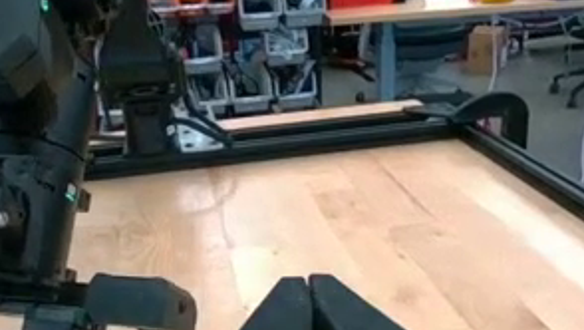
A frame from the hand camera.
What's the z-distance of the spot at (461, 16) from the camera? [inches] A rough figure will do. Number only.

92

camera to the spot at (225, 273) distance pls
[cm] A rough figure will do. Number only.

50

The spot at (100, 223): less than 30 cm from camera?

No.

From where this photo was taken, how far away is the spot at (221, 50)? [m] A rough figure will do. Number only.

2.28

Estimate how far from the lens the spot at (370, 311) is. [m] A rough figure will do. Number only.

0.09

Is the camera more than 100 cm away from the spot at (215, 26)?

Yes.

